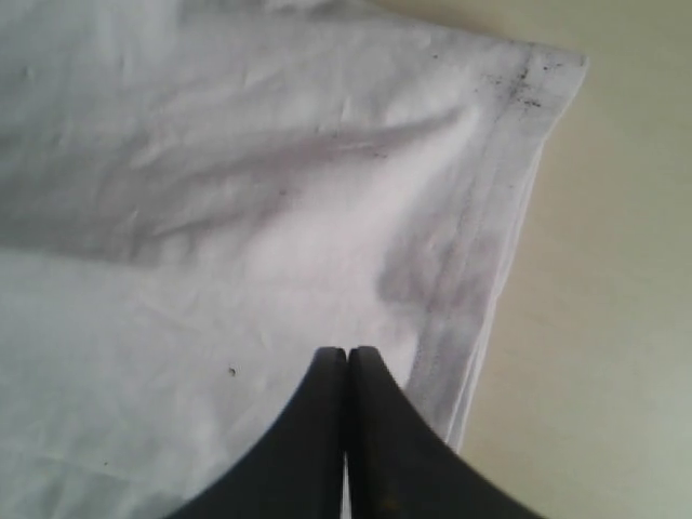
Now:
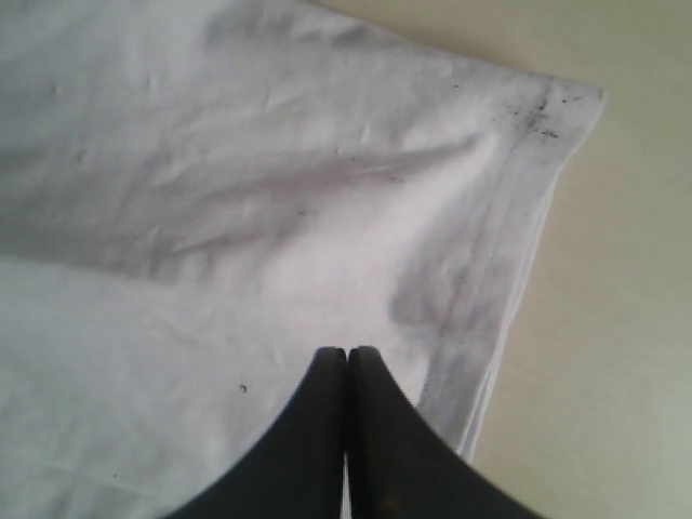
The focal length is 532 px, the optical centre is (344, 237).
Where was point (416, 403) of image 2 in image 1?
[407, 382]
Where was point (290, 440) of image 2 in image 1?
on the gripper
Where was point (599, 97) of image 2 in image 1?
[581, 64]
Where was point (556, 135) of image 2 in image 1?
[538, 104]
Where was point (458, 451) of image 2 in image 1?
[450, 426]
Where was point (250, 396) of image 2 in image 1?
[239, 379]
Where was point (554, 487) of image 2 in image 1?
[546, 459]
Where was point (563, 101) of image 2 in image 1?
[545, 68]
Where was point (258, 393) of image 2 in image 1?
[247, 376]
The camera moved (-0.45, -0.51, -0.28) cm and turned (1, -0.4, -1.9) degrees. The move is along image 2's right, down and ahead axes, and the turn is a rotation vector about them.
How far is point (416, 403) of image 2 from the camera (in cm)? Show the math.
In image 1: (407, 382)
Lens distortion: small
Without the rotation = (407, 382) rotated by (-1, 0.4, 1.9) degrees = (406, 394)
Parallax in x = 406 - 416 = -10 px
Pixels from centre = 406 - 344 = 62 px
Depth = (focal length * move right - pixels from centre * move ahead) / parallax = (532 * (-0.45) - 62 * (-0.28)) / (-10) = (-239.4 - (-17.36)) / (-10) = -222.04 / (-10) = 22.2 cm
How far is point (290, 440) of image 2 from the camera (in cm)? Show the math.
In image 1: it moves with the camera, so can't triangulate
Depth by eye ≈ 7.9 cm
